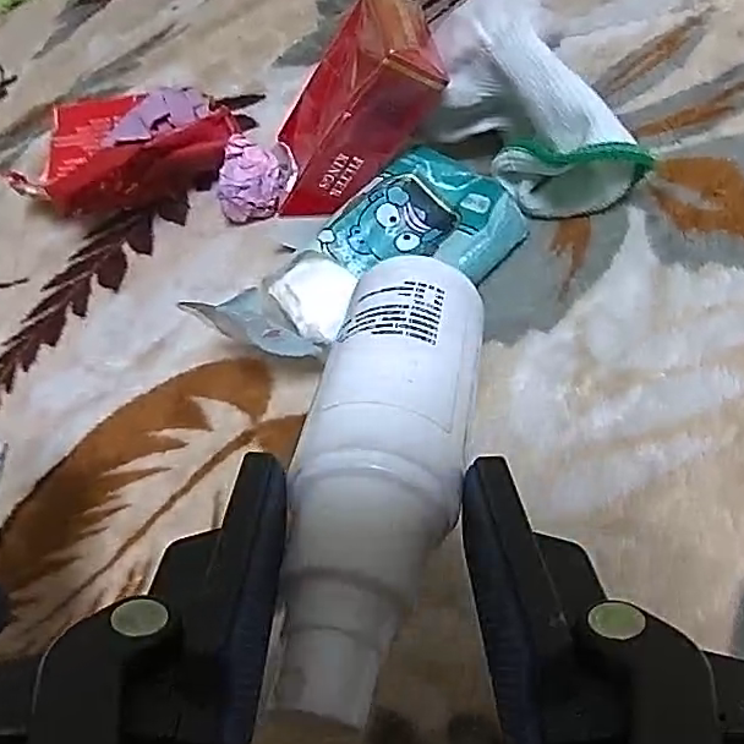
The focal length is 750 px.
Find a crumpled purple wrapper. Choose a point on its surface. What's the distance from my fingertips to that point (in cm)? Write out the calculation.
Where the fingertips would meet: at (373, 483), depth ≈ 12.9 cm
Crumpled purple wrapper: at (247, 181), depth ≈ 29.0 cm
Ahead = object depth − fingertip depth = 29.0 − 12.9 = 16.1 cm
Right of the fingertips ≈ -4.8 cm
Down from the fingertips ≈ -7.3 cm
Distance = √(ahead² + right² + down²) = √(16.1² + (-4.8)² + (-7.3)²) = 18.3 cm
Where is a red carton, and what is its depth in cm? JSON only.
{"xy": [362, 94], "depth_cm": 23.7}
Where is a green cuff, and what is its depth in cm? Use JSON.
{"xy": [540, 94], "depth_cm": 21.5}
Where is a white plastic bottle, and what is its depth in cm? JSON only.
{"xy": [398, 400], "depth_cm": 12.4}
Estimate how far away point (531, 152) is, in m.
0.23
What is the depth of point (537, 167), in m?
0.23
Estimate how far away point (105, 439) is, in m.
0.25
